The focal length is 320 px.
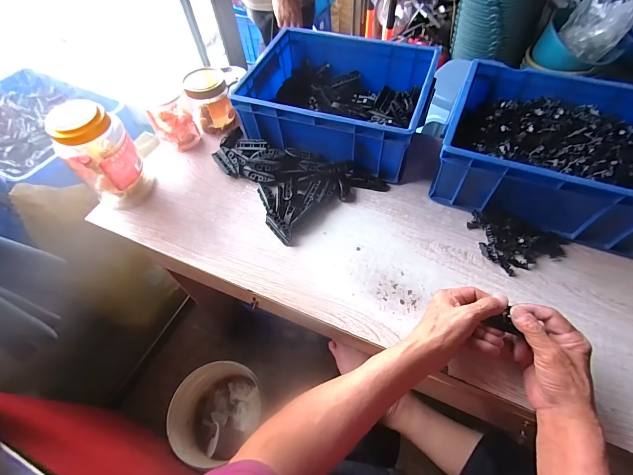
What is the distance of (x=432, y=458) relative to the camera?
53.8 cm

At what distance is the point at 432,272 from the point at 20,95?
1.541 metres

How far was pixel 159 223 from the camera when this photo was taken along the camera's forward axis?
0.593m

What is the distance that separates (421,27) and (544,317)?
5.411 feet

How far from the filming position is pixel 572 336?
368 millimetres

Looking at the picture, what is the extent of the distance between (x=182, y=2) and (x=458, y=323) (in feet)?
3.263

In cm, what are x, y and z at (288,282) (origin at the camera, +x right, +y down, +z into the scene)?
(-4.5, 7.2, 51.4)

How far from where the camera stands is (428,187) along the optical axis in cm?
60.0

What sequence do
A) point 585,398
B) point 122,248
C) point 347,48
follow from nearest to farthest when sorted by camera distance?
point 585,398 → point 347,48 → point 122,248

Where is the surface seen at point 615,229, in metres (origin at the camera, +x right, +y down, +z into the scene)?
(0.450, -0.011, 0.475)

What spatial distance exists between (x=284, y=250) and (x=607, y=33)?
5.046 feet

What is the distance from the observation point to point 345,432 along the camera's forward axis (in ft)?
1.160

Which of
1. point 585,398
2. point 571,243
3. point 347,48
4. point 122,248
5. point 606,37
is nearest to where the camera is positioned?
point 585,398

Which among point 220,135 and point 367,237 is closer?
point 367,237

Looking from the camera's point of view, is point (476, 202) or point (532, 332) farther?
point (476, 202)

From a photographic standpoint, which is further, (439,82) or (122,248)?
(439,82)

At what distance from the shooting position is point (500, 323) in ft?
1.335

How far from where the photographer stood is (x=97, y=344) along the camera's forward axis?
1.065 meters

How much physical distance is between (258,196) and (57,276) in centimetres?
72.3

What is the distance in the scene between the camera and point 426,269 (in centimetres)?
51.2

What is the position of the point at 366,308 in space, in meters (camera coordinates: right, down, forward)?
(0.075, 0.107, 0.482)

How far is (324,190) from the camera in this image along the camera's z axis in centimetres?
58.8

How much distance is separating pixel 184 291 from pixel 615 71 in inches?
84.10
